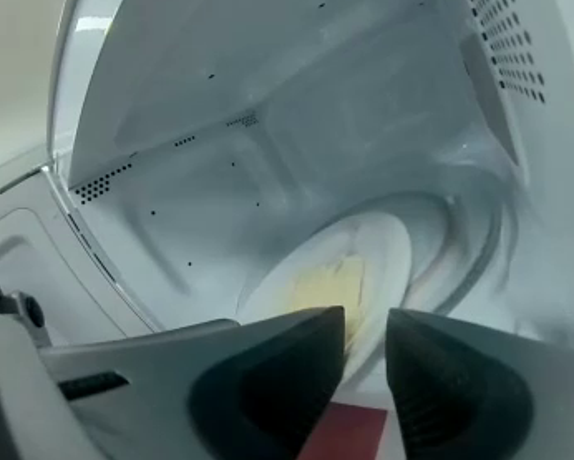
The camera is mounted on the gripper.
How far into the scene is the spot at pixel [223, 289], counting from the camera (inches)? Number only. 11.0
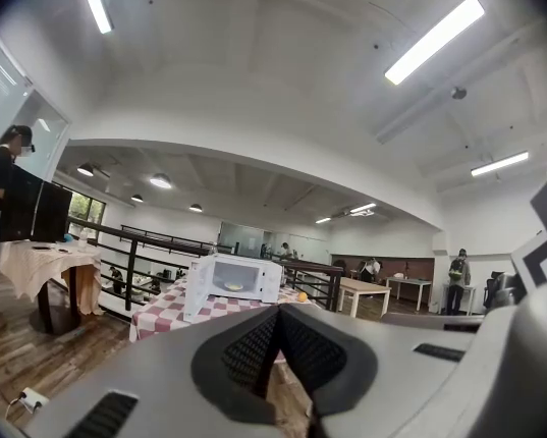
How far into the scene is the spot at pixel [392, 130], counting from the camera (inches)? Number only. 80.9
